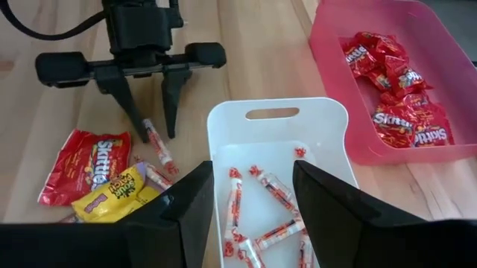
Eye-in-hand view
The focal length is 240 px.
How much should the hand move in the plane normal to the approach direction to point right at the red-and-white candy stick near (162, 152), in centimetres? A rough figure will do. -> 10 centimetres left and 6 centimetres down
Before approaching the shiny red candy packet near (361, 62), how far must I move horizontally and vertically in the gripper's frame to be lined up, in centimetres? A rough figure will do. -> 18 centimetres right and 3 centimetres up
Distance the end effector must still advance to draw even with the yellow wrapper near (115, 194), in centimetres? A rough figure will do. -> 9 centimetres
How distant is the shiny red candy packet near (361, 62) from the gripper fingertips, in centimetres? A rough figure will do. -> 34 centimetres
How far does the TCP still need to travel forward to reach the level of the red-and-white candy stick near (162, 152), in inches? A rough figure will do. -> 6 inches
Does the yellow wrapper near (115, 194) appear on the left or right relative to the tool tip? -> left
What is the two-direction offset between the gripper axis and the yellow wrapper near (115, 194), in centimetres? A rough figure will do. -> 12 centimetres left and 8 centimetres down
